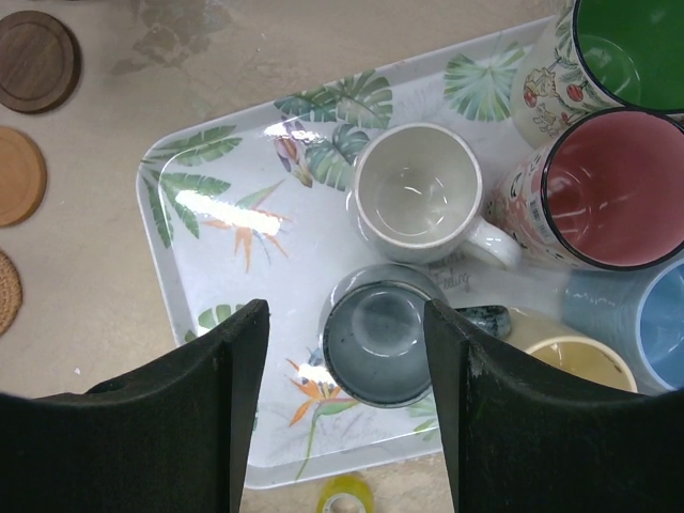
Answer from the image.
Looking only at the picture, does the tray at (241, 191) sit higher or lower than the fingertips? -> higher
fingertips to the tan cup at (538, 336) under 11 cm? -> no
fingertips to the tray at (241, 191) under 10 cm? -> no
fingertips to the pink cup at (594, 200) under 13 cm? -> no
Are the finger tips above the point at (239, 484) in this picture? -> yes
